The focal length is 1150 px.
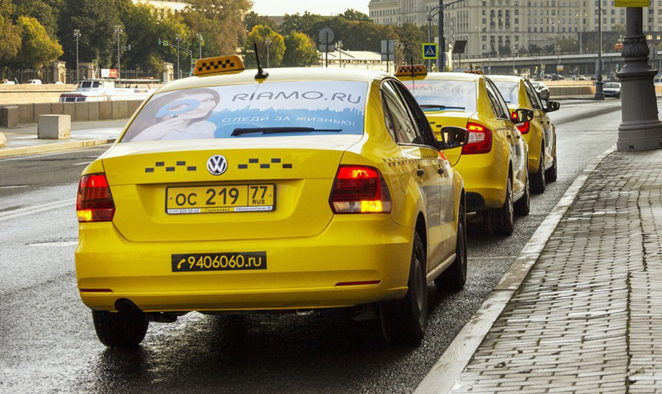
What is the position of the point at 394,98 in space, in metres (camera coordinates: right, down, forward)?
(0.37, -0.58, 6.72)

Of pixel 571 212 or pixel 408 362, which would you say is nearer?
pixel 408 362

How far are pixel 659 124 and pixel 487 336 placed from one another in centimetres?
1572

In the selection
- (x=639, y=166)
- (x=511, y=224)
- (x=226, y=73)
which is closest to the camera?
(x=226, y=73)

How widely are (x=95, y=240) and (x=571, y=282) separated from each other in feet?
10.6

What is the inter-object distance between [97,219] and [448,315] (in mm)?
2416

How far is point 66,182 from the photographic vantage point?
1812cm

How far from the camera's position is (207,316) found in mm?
7223

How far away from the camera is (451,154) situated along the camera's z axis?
10.6m

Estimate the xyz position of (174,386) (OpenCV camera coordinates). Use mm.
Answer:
(-730, 883, 5332)

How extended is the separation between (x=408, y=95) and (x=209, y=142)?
1.96m

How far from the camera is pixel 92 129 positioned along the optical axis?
36.7 meters

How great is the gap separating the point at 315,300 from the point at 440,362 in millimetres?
658

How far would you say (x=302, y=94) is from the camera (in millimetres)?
6055

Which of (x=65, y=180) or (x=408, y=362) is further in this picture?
(x=65, y=180)

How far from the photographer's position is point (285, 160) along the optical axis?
17.7 feet

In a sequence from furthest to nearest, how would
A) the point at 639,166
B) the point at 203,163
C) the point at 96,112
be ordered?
the point at 96,112, the point at 639,166, the point at 203,163

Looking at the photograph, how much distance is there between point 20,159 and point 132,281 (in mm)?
19978

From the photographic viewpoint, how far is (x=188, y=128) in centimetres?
587

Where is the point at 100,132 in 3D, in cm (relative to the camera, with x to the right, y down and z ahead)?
(-701, -198, 3488)

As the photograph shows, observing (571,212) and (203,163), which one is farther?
(571,212)

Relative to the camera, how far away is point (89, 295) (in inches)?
218

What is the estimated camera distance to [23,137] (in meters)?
32.0
